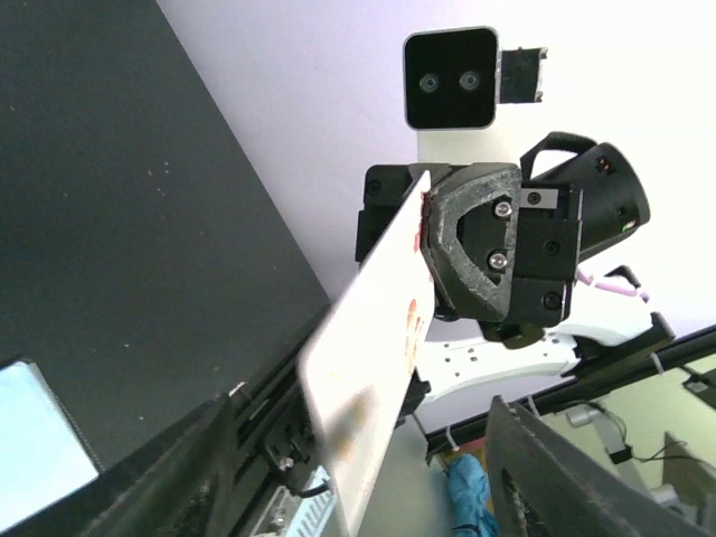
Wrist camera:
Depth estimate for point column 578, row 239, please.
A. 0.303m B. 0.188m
B
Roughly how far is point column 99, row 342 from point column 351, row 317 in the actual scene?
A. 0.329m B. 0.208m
A
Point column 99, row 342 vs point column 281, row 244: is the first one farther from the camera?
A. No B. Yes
A
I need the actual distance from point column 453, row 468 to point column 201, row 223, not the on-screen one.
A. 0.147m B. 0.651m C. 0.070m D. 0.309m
B
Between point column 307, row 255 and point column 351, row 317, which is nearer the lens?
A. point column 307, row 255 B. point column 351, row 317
B
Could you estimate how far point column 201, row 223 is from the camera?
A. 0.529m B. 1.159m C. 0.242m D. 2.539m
A
